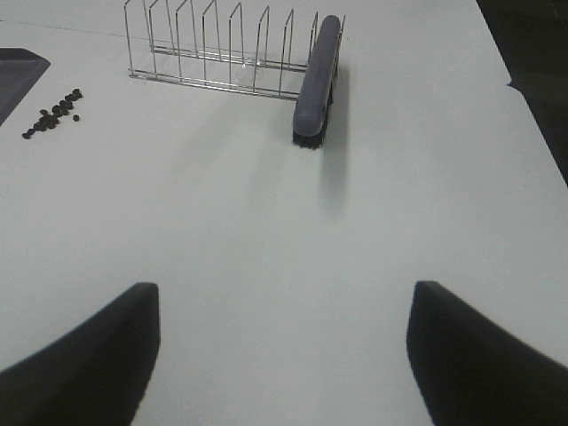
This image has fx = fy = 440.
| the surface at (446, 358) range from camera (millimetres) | 99 |
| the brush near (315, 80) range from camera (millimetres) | 537 |
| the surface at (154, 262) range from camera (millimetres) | 425 |
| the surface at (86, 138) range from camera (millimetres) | 549 |
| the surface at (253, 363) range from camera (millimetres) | 363 |
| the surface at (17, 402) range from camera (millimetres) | 65 |
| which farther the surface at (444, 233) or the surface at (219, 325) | surface at (444, 233) |
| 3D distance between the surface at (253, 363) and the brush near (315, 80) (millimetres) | 333 |
